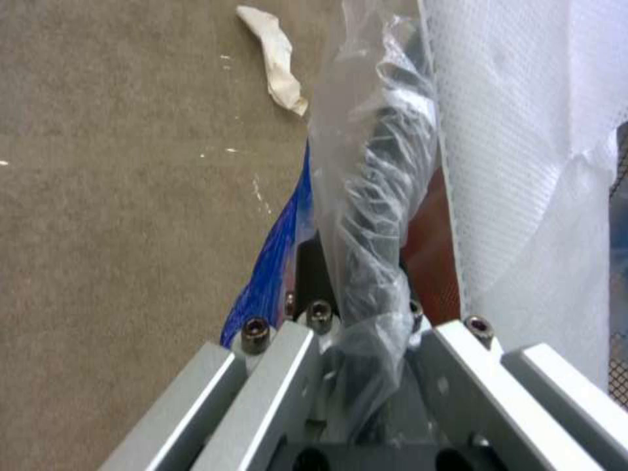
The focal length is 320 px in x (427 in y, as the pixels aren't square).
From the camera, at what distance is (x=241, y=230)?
504 mm

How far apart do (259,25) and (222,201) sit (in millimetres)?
325

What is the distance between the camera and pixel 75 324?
0.37 m

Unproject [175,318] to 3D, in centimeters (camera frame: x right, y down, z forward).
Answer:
(-18.2, 8.2, 41.8)

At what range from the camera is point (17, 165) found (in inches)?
15.76

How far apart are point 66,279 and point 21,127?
0.18 m

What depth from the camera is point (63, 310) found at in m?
0.37

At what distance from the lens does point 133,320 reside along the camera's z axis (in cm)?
39.6

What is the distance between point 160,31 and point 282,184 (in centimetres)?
31.1

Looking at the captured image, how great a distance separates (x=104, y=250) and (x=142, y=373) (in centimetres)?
13.0

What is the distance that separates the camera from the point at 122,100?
0.50m

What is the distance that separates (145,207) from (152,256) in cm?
5.8

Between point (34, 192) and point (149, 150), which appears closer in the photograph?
point (34, 192)

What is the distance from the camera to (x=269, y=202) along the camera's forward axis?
21.53 inches

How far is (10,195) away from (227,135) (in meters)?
0.29

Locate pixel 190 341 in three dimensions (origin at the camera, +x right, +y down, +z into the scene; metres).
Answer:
(-0.163, 0.105, 0.417)

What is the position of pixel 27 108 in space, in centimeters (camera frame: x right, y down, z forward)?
(-39.2, -12.9, 43.1)

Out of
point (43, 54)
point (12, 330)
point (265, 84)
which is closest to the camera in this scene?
point (12, 330)

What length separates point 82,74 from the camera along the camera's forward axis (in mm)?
484

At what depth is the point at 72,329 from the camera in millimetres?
365

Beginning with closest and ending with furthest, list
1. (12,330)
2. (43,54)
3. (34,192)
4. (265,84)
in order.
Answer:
(12,330) → (34,192) → (43,54) → (265,84)

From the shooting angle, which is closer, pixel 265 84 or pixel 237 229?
pixel 237 229

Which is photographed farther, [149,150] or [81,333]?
[149,150]
